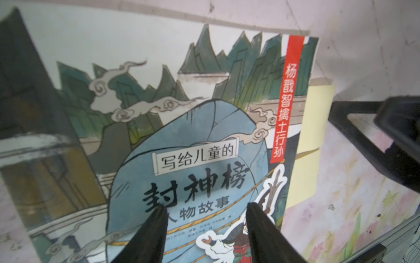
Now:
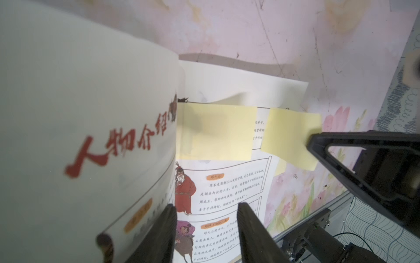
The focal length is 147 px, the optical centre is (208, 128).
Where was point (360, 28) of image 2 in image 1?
out of view
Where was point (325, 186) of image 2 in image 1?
[378, 215]
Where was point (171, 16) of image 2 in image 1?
out of view
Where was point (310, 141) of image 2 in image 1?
moved
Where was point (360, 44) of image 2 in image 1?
out of view
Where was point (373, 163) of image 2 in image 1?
moved
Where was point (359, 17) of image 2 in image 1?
out of view
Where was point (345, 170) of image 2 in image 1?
moved
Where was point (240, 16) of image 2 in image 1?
out of view
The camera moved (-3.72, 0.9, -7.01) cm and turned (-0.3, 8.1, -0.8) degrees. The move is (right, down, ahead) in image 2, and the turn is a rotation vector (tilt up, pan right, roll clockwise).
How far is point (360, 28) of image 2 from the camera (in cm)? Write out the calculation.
Match in image 1: out of view, so can't triangulate
Estimated depth: about 23.7 cm
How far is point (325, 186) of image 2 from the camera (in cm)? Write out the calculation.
Match in image 1: (378, 215)
Lens distortion: small, but non-square pixels can throw off triangulation
Estimated depth: about 35.6 cm
